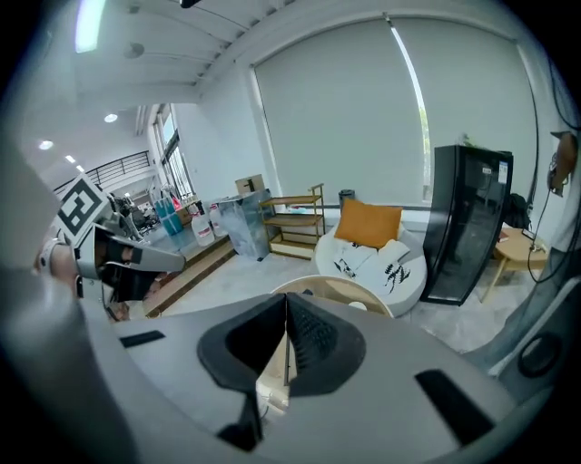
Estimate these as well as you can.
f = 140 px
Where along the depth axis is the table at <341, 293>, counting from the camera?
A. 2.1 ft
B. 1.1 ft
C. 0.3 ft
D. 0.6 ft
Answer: A.
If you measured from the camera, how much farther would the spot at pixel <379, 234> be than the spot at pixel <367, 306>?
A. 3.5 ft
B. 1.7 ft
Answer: B.
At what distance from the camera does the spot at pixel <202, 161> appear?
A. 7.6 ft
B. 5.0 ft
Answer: A.
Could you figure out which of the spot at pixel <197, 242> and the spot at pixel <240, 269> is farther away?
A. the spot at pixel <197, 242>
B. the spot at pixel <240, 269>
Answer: A.
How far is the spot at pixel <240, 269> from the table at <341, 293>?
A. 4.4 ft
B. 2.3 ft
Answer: A.
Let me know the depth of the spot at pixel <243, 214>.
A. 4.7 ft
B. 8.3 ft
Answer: A.
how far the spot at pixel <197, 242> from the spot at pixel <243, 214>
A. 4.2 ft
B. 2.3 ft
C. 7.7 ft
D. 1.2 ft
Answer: A.
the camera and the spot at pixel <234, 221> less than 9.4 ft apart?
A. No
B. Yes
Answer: B.
